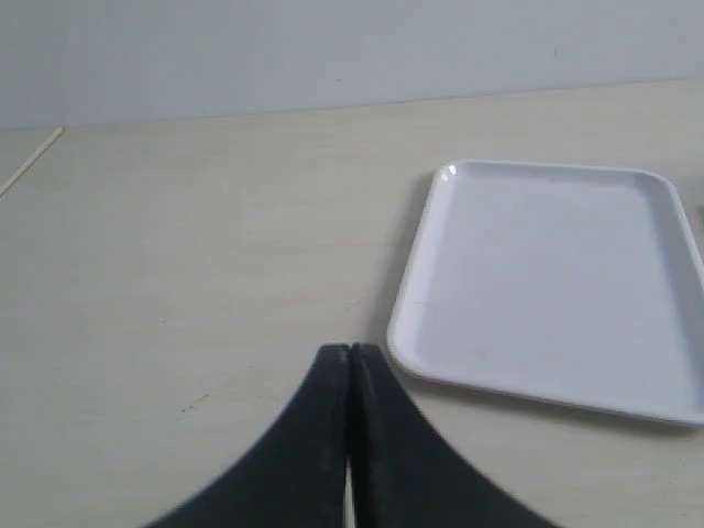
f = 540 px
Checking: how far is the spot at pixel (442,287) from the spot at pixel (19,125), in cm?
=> ~56.3cm
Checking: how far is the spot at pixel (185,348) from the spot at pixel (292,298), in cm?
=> ~7.9cm
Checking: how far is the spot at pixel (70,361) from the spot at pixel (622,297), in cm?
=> ~36.5cm
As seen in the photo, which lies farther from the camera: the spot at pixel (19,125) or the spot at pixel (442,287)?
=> the spot at pixel (19,125)
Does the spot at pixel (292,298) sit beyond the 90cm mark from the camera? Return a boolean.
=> false
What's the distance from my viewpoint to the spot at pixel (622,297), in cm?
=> ~36.2cm
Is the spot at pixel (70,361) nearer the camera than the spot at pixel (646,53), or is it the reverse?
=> the spot at pixel (70,361)
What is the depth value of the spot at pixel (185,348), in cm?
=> ~35.8cm
